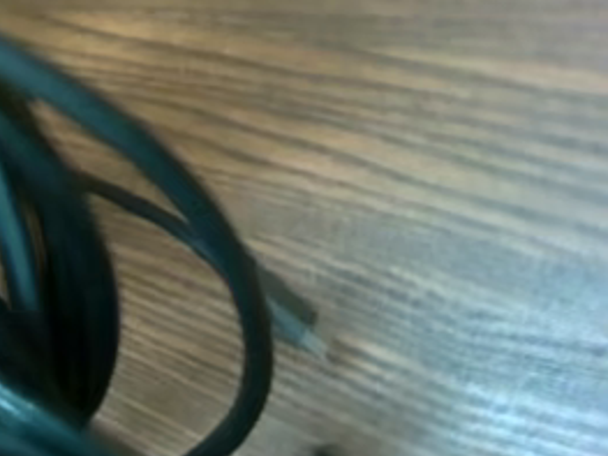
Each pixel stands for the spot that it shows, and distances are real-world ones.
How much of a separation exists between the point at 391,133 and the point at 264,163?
4.1 cm

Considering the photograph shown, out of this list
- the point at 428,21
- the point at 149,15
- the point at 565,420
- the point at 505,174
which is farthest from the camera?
the point at 149,15

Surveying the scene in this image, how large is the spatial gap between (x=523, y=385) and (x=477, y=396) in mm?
11

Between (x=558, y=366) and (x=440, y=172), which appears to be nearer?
(x=558, y=366)

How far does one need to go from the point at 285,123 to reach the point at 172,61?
0.179ft

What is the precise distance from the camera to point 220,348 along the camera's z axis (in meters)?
0.230

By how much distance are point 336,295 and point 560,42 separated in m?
0.096

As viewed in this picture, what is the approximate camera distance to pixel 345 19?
0.254 metres

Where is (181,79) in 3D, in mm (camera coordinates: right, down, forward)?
(-44, -53, 266)

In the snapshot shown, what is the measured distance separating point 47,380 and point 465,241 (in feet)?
0.475

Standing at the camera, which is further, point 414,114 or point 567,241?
point 414,114

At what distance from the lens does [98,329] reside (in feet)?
0.353

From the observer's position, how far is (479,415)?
0.205 m

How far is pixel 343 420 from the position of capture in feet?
0.700

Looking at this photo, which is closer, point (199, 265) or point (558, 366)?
point (558, 366)

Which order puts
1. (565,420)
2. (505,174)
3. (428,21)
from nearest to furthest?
1. (565,420)
2. (505,174)
3. (428,21)

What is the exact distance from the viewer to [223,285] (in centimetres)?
23.6

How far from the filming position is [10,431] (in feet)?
0.294

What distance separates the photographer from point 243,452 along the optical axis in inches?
8.56

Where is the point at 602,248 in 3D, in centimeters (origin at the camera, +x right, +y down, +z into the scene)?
(7.4, 0.5, 21.0)

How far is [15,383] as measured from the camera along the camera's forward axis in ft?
0.301

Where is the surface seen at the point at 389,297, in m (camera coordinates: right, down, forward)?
(0.023, 0.019, 0.221)

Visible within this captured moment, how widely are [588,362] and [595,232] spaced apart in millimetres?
34
